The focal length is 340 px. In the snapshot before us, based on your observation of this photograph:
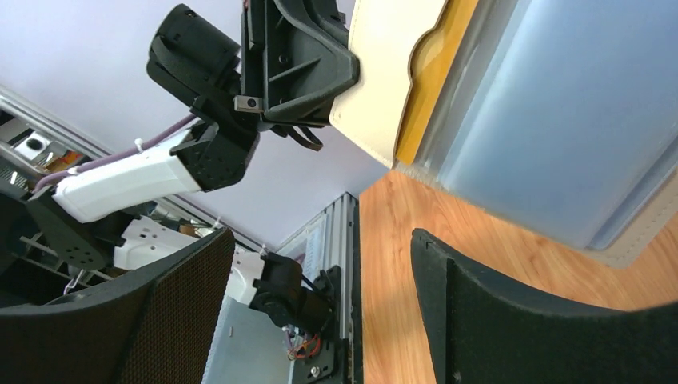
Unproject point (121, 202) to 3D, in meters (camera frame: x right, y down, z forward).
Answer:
(-0.250, 0.014, 0.399)

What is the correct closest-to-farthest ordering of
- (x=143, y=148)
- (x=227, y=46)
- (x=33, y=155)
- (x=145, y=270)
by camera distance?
(x=145, y=270) → (x=227, y=46) → (x=143, y=148) → (x=33, y=155)

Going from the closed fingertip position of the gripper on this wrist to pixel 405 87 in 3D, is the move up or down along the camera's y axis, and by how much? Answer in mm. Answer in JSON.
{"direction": "up", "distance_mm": 63}

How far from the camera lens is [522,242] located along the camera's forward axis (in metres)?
0.391

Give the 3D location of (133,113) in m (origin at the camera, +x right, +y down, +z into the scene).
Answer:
(-0.412, -0.157, 0.698)

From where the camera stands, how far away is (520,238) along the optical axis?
0.397 meters

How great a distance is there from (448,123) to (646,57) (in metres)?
0.063

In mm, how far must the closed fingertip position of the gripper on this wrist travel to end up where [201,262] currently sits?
52

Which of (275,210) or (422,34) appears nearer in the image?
(422,34)

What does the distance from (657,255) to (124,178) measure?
0.519 m

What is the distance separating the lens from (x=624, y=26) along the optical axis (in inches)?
4.19

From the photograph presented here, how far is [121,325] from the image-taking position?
0.071 meters

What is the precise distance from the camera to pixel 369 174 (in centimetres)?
76.7

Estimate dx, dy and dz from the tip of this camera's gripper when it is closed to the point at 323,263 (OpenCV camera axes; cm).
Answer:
(-1.9, 12.9, 54.9)

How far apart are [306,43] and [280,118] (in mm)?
51

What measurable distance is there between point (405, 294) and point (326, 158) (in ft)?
1.199

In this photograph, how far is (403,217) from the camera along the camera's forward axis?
59.4 cm

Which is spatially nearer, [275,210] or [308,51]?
[308,51]

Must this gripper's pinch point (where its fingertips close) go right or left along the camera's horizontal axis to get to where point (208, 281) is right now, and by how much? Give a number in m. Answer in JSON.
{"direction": "left", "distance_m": 0.038}

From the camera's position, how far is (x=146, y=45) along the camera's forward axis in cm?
61.3

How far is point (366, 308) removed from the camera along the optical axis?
52.8 centimetres

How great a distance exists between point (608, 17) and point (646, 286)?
0.918 feet

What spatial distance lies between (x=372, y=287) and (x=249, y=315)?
15.85 inches

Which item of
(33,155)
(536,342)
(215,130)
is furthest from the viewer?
(33,155)

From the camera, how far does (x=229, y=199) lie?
0.828m

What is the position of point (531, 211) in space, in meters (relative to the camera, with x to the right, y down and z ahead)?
(0.080, 0.009, 0.139)
